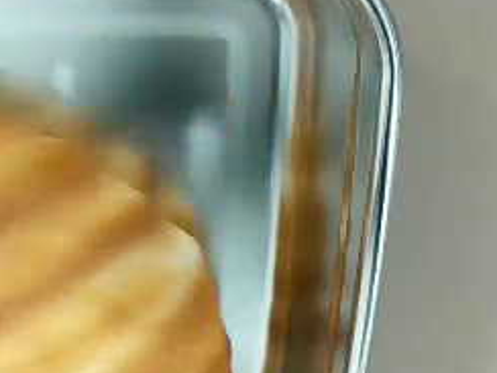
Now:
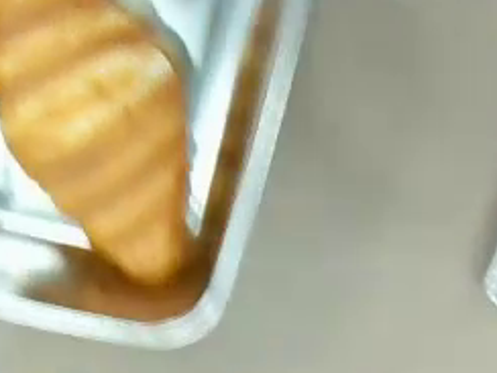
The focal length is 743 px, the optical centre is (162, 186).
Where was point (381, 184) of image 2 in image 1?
[484, 321]
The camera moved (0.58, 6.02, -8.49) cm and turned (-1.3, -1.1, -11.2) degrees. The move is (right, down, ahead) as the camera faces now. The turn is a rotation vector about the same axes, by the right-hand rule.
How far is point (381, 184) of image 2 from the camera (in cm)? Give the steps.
In image 1: (484, 321)
Lens distortion: too large to triangulate
Depth ≈ 31.1 cm
